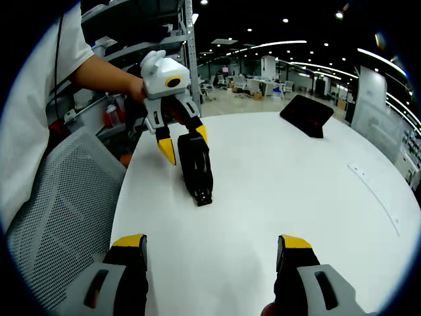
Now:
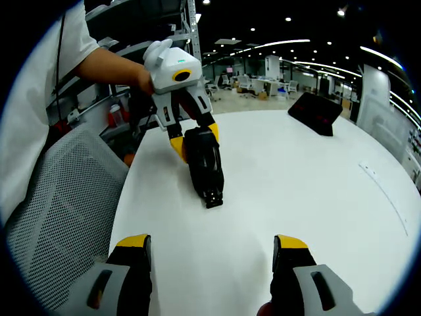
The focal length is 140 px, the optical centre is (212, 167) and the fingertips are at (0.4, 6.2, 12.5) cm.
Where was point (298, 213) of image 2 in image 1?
[287, 213]
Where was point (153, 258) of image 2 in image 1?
[149, 257]
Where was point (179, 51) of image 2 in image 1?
[171, 61]
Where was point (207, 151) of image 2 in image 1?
[198, 155]
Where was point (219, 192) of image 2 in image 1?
[209, 192]
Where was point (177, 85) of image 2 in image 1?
[168, 92]
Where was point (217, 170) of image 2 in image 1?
[207, 172]
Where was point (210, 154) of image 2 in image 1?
[200, 158]
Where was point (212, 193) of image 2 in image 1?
[202, 193]
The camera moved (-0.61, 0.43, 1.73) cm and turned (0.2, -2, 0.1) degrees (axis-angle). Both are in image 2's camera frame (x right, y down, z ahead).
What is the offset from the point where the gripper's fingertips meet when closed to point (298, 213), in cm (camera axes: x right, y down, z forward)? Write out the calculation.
Match in image 1: (287, 213)
Lens distortion: too large to triangulate
Depth by eye ≈ 16.3 cm
Right of the camera ≈ 12.3 cm
Down from the camera ≈ 6.6 cm
From the fingertips = (right, down, depth) - fingertips = (12.3, 6.6, 16.3) - (0.4, 6.2, 12.5) = (11.9, 0.4, 3.8) cm
Between the fingers? no
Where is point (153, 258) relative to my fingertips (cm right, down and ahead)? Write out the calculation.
Match in image 1: (149, 257)
Lens distortion: too large to triangulate
Depth by eye ≈ 13.3 cm
Right of the camera ≈ -7.2 cm
Down from the camera ≈ 11.2 cm
From the fingertips = (right, down, depth) - fingertips = (-7.2, 11.2, 13.3) - (0.4, 6.2, 12.5) = (-7.6, 5.0, 0.8) cm
Between the fingers? no
